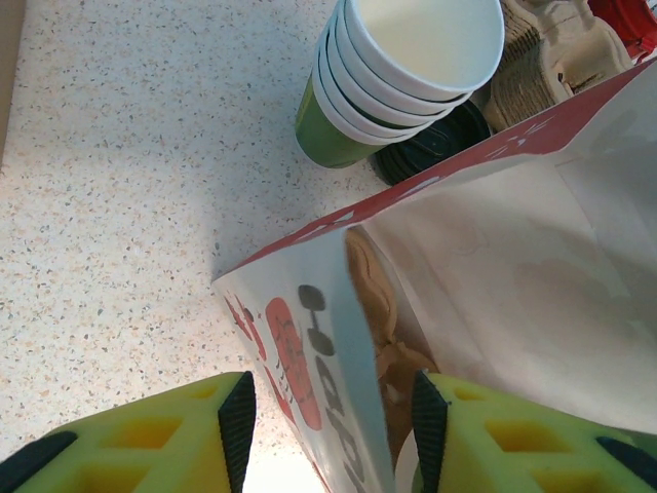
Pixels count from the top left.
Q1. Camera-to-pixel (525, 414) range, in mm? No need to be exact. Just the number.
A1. 70

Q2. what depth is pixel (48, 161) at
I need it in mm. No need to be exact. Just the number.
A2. 288

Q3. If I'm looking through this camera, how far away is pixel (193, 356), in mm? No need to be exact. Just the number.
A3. 301

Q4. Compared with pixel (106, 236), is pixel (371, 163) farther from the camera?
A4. yes

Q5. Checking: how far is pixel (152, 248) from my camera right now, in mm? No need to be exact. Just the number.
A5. 302

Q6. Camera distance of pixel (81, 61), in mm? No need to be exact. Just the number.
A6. 303

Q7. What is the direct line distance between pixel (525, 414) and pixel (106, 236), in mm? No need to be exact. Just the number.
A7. 301

